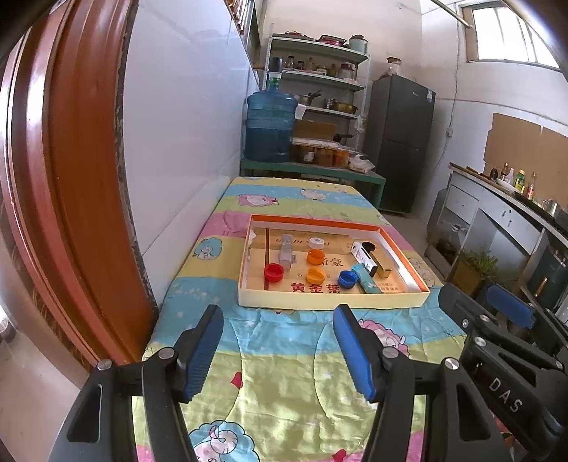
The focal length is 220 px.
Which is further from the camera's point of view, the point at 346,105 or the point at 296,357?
the point at 346,105

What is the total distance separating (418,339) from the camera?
0.249m

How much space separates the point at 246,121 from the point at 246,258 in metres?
0.950

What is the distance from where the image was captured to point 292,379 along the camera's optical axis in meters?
0.197

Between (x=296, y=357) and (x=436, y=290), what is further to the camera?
(x=436, y=290)

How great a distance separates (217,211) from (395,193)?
2.131m

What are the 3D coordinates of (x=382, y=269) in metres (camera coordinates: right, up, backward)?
(0.177, -0.065, -0.368)

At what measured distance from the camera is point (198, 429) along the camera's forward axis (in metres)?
0.131

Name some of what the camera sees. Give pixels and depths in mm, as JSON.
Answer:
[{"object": "white tiled wall", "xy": [180, 141], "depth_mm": 318}, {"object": "red cap", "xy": [274, 272], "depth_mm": 349}, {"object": "white box", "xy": [362, 255], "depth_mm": 389}, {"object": "teal box", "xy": [368, 282], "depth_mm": 337}, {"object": "blue cap", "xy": [348, 277], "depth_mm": 354}, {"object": "white cap", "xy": [316, 242], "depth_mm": 425}]

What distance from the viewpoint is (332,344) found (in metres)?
0.243

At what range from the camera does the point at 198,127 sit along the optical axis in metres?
0.389

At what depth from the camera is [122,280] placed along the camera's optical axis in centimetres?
19.1

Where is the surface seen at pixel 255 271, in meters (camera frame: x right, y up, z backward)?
(-0.046, -0.065, -0.349)

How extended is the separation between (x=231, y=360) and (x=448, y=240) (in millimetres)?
1739

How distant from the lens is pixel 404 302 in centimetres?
29.9

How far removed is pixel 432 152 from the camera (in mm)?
1953

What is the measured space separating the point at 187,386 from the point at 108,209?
0.614ft

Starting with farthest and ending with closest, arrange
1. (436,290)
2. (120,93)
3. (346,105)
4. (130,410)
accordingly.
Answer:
(346,105)
(436,290)
(120,93)
(130,410)
